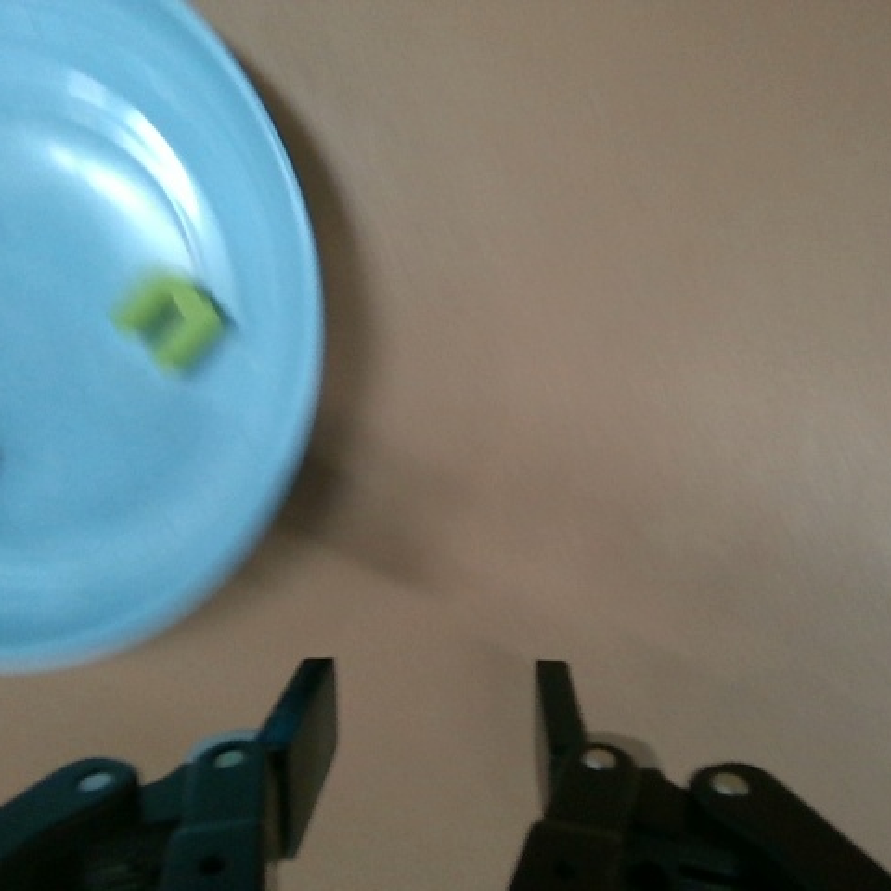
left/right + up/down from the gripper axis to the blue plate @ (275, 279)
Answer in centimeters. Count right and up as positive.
[-4.4, 10.6]

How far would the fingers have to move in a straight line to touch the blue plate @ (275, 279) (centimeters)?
12.1

